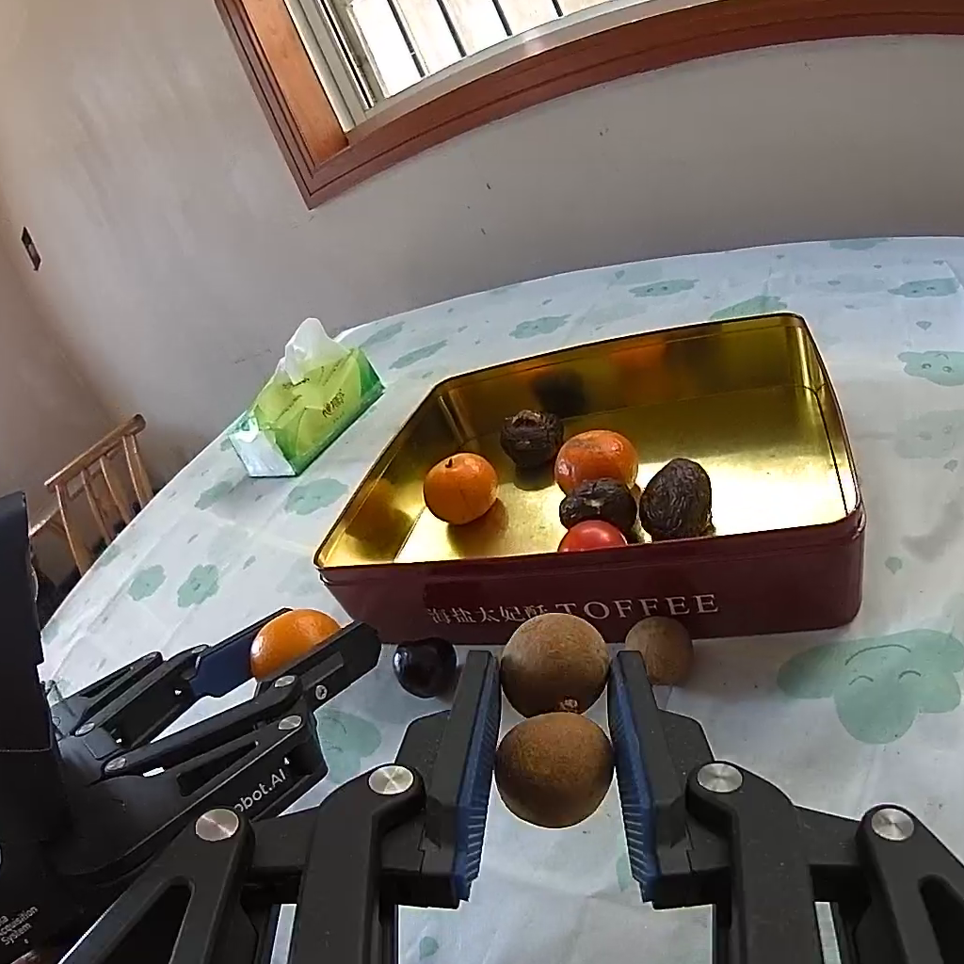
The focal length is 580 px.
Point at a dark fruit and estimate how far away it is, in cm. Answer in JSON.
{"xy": [679, 495], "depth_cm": 24.3}
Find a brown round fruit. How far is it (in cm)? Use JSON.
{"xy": [554, 763], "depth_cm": 9.9}
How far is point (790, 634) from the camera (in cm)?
20.1
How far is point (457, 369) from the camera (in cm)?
52.8
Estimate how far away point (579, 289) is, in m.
0.59
